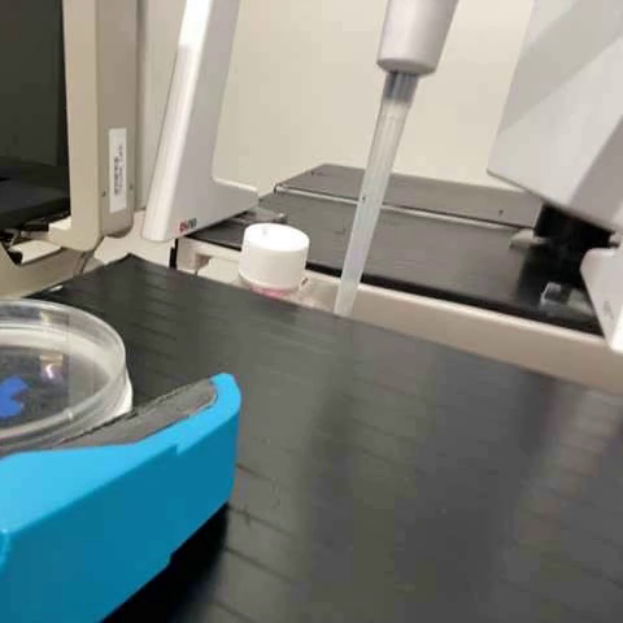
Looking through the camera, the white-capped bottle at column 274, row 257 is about 33.8 centimetres away.
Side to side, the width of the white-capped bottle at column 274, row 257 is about 3.9 centimetres.
